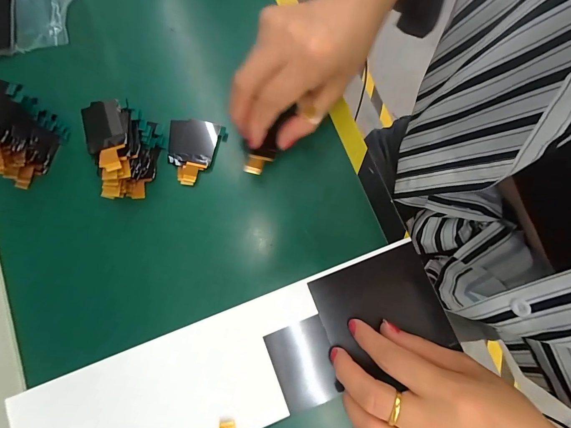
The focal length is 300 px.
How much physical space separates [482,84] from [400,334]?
18.3 cm

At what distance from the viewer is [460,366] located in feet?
0.639

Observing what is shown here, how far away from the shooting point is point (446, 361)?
0.651 ft

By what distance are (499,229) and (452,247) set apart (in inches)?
2.03

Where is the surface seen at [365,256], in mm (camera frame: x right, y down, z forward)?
(63, 34, 237)

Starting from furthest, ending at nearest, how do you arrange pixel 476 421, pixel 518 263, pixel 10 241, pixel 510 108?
1. pixel 518 263
2. pixel 10 241
3. pixel 510 108
4. pixel 476 421

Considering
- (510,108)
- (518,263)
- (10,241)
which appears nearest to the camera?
(510,108)

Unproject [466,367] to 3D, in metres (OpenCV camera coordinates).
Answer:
(0.117, 0.099, 0.195)

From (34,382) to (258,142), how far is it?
233mm

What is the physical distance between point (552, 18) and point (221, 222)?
239mm

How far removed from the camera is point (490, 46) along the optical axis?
20.1 centimetres

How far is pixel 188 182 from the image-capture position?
243 mm

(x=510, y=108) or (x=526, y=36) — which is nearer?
(x=526, y=36)

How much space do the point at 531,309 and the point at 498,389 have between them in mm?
74

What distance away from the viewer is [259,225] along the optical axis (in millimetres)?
248

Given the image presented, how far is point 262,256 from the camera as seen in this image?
0.242m

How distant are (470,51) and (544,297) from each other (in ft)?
0.628

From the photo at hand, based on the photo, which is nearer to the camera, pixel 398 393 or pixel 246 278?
pixel 398 393

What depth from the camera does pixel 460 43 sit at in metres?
0.245

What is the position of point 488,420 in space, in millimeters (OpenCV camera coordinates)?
(112, 114, 168)

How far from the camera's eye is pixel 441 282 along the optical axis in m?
0.328

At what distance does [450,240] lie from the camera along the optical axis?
320mm

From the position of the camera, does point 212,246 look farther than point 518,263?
No
